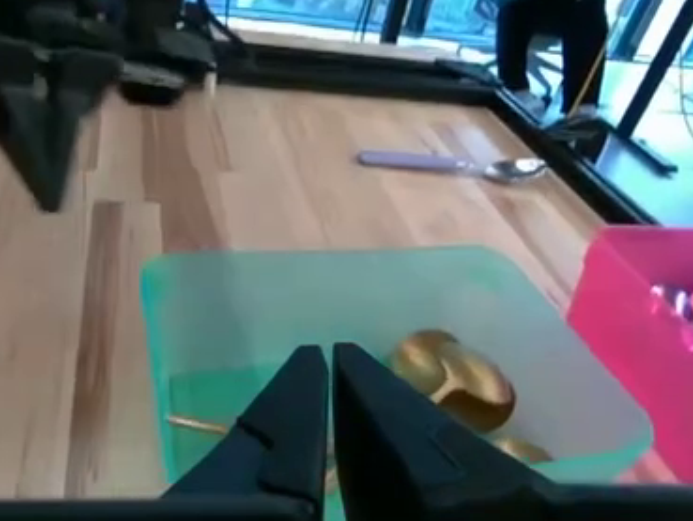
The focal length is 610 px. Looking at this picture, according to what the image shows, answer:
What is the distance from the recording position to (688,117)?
154.64 inches

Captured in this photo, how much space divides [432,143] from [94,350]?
393 mm

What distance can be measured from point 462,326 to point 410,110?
367mm

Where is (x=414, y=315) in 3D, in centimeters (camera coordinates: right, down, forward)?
(3.5, 2.9, 33.4)

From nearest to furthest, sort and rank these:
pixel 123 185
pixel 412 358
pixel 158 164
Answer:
1. pixel 412 358
2. pixel 123 185
3. pixel 158 164

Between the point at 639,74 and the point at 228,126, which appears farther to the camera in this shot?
the point at 639,74

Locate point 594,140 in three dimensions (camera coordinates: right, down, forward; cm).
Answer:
(23.9, -11.7, 63.3)

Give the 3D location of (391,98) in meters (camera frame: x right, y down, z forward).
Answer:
(0.046, -0.172, 0.665)

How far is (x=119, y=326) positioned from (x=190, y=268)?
77mm

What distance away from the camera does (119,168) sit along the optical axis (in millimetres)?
434

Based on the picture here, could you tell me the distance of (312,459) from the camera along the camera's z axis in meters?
0.07

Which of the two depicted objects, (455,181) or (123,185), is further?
(455,181)

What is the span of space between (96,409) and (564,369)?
0.21 metres

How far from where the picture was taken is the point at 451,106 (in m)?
0.68

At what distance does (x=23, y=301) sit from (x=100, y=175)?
0.14 metres

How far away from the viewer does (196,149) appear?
0.48 m

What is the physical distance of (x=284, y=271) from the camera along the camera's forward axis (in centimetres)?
28.6

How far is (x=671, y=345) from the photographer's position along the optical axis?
1.059 feet

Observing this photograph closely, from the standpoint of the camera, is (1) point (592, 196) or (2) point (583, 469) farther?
(1) point (592, 196)

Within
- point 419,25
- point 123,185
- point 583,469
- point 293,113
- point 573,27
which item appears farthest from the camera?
point 419,25

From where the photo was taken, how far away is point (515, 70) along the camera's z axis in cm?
335.0

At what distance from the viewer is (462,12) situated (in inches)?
146.37
